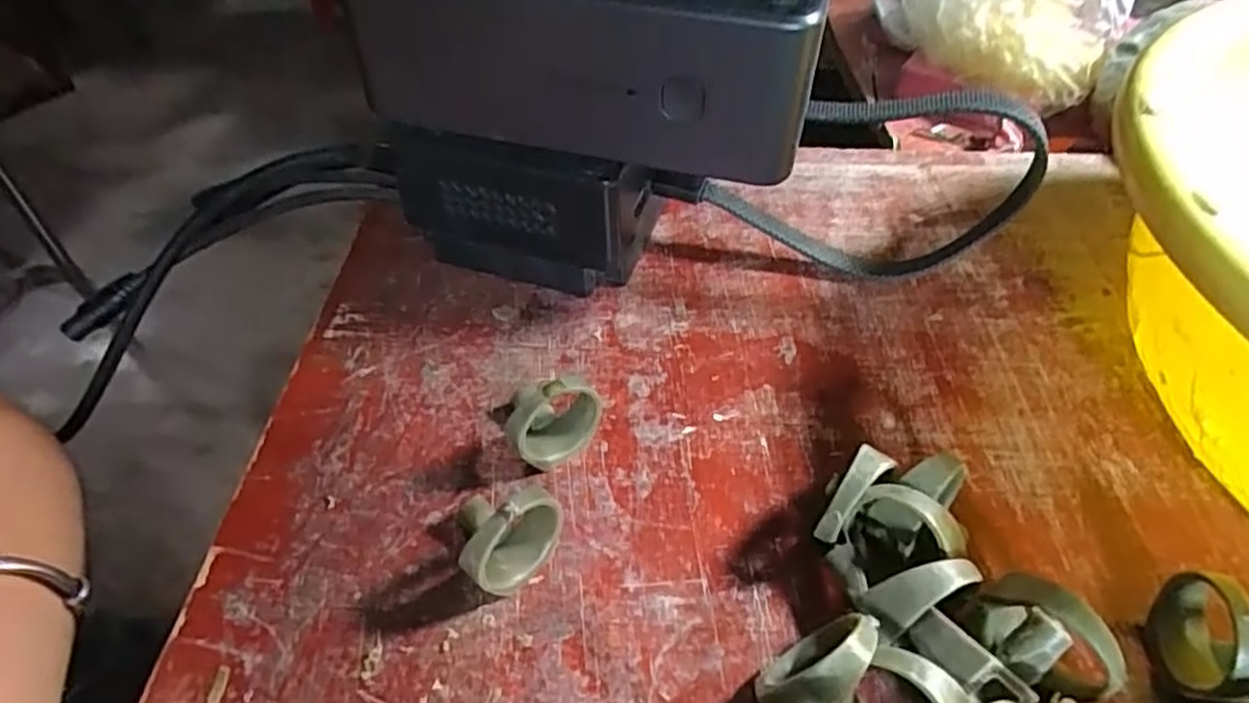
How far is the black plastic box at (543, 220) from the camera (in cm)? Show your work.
Edges: (395, 167), (659, 216)
Real span ≈ 9.0 cm
Span in pixels = sqrt((659 - 395)^2 + (216 - 167)^2) = 269 px
Focal length ≈ 730 px
Depth = focal length * real span / span in pixels = 730 * 9.0 / 269 = 24.4 cm
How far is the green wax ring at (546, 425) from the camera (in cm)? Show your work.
Edges: (505, 422), (599, 422)
Real span ≈ 2.5 cm
Span in pixels = 599 - 505 = 94 px
Depth = focal length * real span / span in pixels = 730 * 2.5 / 94 = 19.4 cm
